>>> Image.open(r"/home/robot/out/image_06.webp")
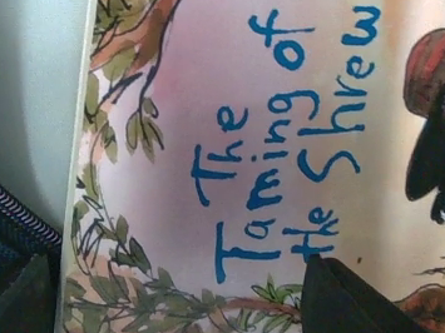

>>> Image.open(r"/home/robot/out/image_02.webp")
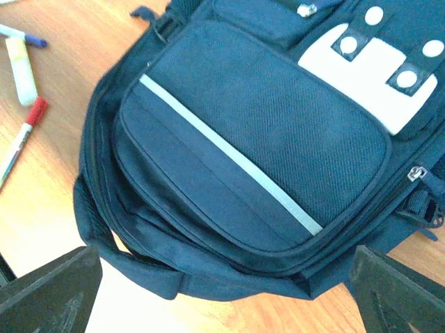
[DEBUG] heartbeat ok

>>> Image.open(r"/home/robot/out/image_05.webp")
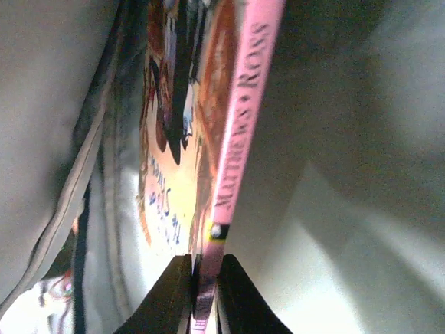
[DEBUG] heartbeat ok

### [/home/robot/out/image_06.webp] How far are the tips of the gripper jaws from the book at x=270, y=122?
0.04 m

